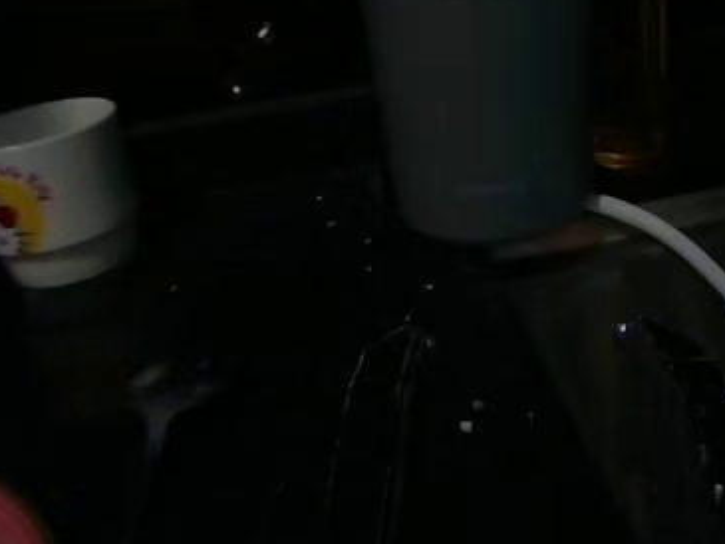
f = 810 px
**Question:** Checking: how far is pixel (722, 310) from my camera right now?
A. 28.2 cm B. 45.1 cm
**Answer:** B.

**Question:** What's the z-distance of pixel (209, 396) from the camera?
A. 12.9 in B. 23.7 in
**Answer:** A.

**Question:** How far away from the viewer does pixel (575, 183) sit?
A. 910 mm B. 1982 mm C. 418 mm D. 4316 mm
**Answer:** C.

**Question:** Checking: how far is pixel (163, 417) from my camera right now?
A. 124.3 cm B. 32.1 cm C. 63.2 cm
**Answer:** B.

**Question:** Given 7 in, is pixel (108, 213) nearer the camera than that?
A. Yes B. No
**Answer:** B.

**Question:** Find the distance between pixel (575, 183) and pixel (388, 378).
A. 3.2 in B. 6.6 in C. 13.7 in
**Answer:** C.

